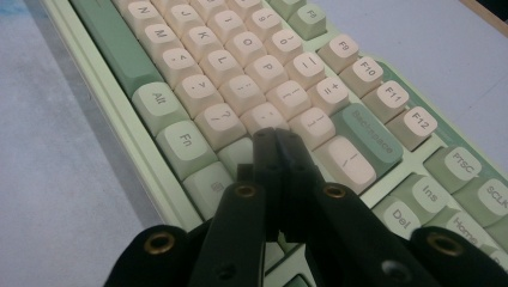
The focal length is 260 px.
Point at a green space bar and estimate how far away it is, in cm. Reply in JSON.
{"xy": [131, 65], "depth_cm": 11.9}
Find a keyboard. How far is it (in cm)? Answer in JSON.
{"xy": [206, 69], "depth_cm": 12.9}
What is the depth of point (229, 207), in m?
0.067
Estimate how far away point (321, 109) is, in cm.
13.0
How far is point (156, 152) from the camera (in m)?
0.108
